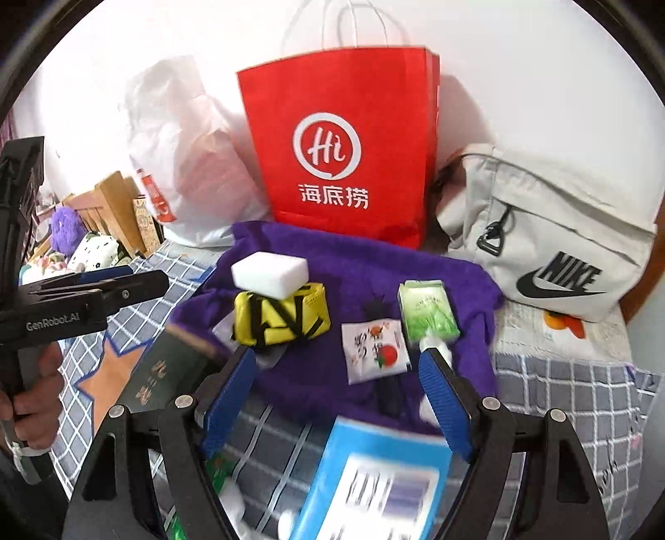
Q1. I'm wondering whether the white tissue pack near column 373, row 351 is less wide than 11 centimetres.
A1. Yes.

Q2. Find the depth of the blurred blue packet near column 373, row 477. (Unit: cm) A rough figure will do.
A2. 13 centimetres.

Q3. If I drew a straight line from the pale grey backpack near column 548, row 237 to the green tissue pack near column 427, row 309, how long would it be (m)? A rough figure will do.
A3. 0.17 metres.

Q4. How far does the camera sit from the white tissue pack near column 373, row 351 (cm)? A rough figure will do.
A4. 24 centimetres.

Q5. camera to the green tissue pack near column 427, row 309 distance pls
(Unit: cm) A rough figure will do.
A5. 25 centimetres.

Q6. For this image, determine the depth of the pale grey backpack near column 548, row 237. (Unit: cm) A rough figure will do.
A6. 21 centimetres.

